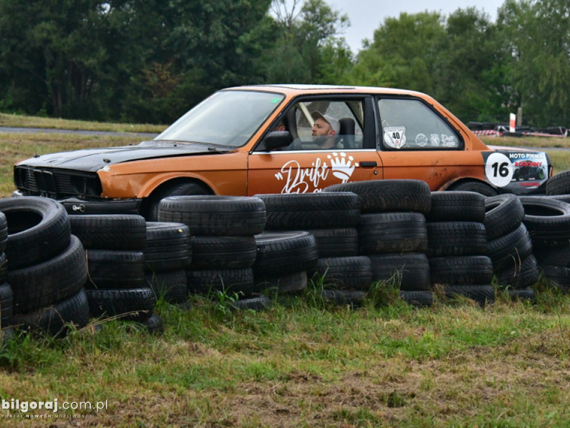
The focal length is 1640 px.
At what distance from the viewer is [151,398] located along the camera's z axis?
7493mm

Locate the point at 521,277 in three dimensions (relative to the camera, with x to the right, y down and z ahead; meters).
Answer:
(1.95, 0.52, 13.51)

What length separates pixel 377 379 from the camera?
27.4 ft

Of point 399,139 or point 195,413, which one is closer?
point 195,413

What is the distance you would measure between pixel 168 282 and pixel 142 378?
7.49 ft

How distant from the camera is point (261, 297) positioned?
1100cm

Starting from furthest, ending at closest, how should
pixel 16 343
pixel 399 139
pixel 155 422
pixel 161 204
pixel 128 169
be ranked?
pixel 399 139
pixel 128 169
pixel 161 204
pixel 16 343
pixel 155 422

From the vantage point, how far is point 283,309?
1095cm

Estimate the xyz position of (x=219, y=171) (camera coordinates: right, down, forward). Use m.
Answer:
(-0.58, -0.38, 14.48)

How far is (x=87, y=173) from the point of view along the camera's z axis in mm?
13736

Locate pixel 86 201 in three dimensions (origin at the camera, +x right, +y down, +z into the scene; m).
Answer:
(-1.65, -0.11, 13.63)

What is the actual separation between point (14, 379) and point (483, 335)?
362 centimetres

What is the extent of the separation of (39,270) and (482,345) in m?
2.90

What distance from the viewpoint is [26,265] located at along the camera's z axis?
8.71 metres

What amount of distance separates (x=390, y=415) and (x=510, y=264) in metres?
6.27

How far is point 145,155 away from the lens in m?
14.2

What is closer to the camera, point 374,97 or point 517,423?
point 517,423

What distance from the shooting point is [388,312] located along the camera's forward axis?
11.7 m

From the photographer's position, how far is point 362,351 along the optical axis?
9.57m

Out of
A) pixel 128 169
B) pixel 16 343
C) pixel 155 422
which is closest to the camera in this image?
pixel 155 422

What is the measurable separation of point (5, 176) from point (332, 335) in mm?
16692

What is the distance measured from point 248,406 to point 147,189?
6.46m

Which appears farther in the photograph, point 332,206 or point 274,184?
point 274,184
